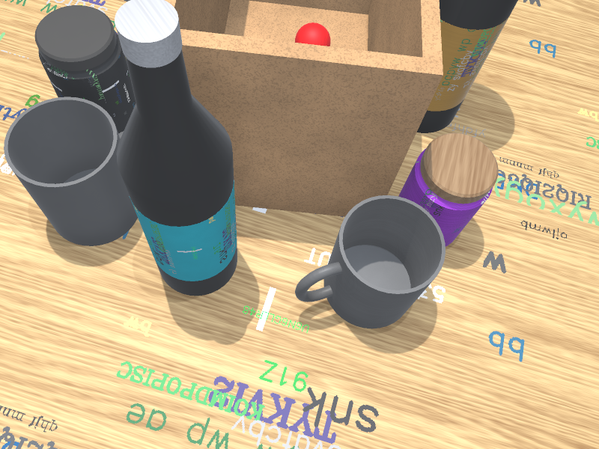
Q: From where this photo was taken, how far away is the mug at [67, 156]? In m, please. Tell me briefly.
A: Around 0.531 meters.
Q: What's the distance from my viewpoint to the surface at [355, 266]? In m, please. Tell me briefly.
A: Somewhere near 0.541 meters.
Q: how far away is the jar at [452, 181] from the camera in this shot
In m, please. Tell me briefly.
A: Roughly 0.464 meters from the viewpoint.
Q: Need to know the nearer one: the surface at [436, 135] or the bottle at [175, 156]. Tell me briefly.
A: Going with the bottle at [175, 156].
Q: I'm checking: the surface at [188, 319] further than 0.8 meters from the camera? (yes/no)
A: No
